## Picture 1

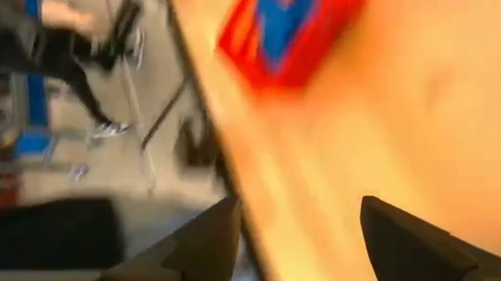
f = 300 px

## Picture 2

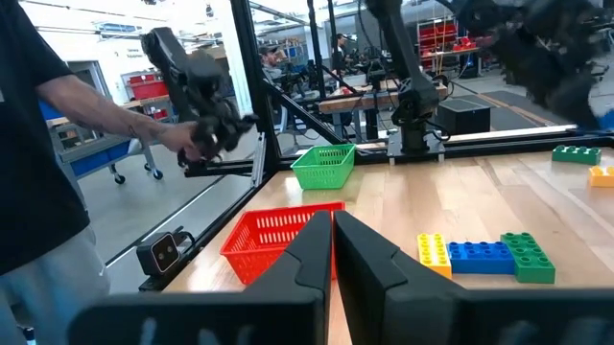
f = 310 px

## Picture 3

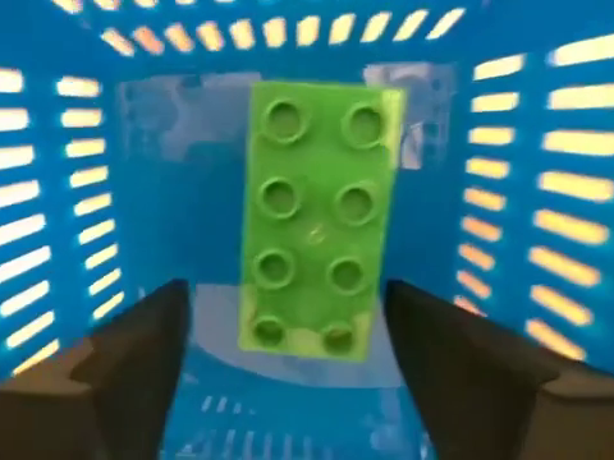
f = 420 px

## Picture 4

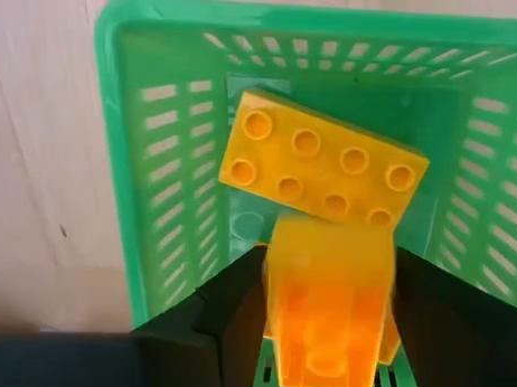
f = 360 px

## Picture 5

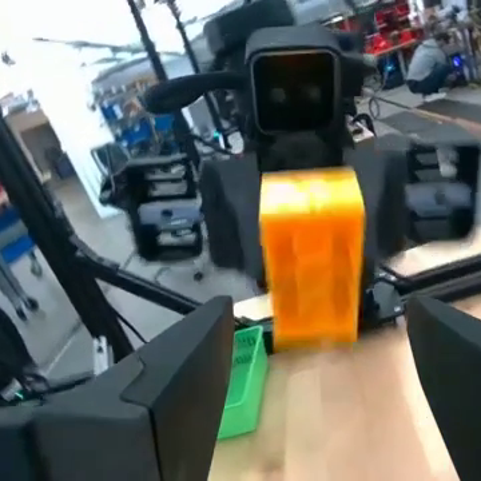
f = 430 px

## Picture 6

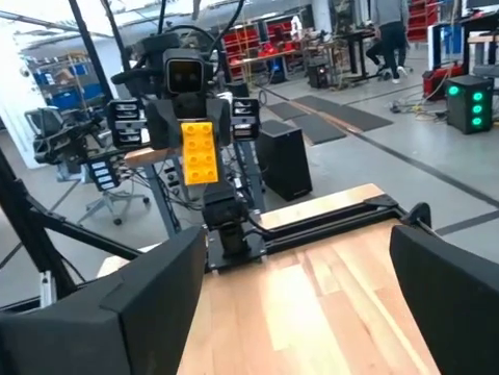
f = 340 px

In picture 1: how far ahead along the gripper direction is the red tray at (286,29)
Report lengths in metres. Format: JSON {"value_m": 0.226}
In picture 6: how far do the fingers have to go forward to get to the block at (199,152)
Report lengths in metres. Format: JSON {"value_m": 0.260}
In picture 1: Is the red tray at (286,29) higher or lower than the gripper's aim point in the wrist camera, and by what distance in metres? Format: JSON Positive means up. {"up_m": 0.074}
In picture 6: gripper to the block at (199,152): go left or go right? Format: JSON {"value": "left"}
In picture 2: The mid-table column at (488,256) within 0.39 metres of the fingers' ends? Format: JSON {"value": true}
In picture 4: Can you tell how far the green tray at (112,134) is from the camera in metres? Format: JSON {"value_m": 0.087}
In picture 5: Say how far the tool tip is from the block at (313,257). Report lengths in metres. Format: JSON {"value_m": 0.020}
